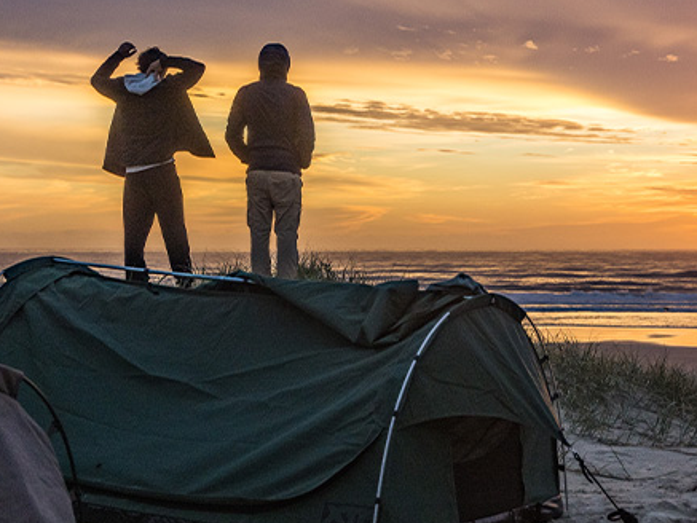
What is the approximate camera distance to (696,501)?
6483 mm

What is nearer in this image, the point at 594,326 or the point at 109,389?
the point at 109,389

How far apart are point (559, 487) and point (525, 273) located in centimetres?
3594

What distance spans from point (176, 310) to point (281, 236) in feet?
9.84

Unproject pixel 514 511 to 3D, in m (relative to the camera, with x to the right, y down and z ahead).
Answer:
(0.90, 1.36, 5.74)

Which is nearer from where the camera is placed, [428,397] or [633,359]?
[428,397]

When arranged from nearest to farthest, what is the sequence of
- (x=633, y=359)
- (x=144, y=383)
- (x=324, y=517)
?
1. (x=324, y=517)
2. (x=144, y=383)
3. (x=633, y=359)

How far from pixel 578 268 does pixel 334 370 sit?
41.4 m

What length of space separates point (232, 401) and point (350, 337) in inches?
29.2

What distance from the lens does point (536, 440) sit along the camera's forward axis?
19.9 ft

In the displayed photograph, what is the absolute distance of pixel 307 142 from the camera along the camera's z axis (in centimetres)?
883

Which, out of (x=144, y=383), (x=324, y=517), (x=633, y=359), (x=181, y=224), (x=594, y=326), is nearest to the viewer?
(x=324, y=517)

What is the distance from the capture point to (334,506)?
500 cm

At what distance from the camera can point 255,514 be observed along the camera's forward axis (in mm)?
5137

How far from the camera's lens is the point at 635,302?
27364 mm

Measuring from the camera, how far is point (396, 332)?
552 cm

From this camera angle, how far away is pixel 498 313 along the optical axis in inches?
232

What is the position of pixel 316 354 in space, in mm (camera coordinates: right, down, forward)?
(-175, 510, 5674)

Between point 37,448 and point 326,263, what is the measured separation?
810 cm

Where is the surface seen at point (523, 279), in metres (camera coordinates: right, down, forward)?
(6.18, 0.67, 37.70)

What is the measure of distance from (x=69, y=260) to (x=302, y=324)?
1930mm

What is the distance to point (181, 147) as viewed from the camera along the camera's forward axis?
322 inches
